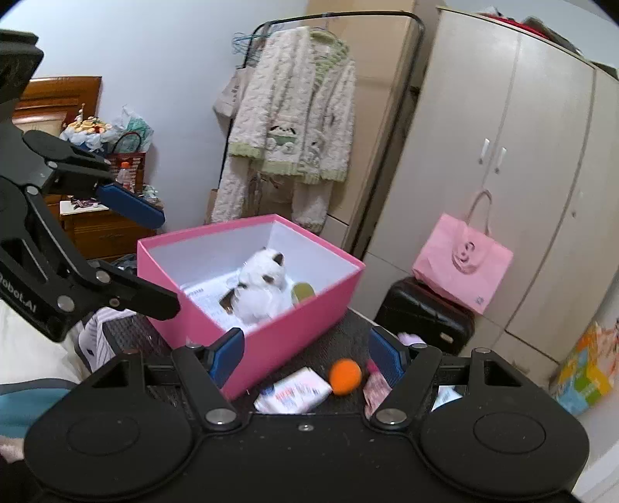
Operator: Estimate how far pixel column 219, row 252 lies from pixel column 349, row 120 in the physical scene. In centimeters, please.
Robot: About 96.9 centimeters
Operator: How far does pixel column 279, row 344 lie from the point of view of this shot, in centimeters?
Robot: About 33.2 centimeters
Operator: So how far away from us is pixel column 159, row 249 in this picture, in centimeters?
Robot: About 35.9 centimeters
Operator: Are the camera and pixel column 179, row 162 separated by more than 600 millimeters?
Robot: Yes
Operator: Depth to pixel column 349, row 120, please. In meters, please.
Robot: About 1.131 meters
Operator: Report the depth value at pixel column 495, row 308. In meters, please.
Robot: About 0.963 meters
